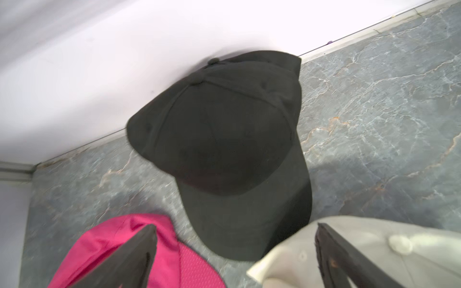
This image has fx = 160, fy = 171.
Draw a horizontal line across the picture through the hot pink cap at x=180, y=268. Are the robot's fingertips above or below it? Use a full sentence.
In the picture, the robot's fingertips are above the hot pink cap at x=180, y=268.

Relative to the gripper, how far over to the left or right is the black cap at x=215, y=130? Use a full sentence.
Relative to the jaws, the side-to-side position of the black cap at x=215, y=130 is 0.016 m left.

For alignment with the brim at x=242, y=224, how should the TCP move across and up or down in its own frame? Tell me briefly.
The gripper should go 0.013 m right and 0.097 m down.

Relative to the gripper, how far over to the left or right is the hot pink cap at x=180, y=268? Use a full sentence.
Relative to the jaws, the side-to-side position of the hot pink cap at x=180, y=268 is 0.076 m left.

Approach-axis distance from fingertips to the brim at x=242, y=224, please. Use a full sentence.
Along the tool axis, the brim at x=242, y=224 sits beyond the tool tip by 0.080 m.

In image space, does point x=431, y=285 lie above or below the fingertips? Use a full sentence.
Point x=431, y=285 appears below the fingertips in the image.

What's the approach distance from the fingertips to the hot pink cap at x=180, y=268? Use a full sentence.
Measured along the approach axis, the fingertips are short of the hot pink cap at x=180, y=268 by 0.069 m.

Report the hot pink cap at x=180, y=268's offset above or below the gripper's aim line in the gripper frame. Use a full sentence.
In the gripper frame, the hot pink cap at x=180, y=268's up/down displacement from the approach line is 0.171 m down.

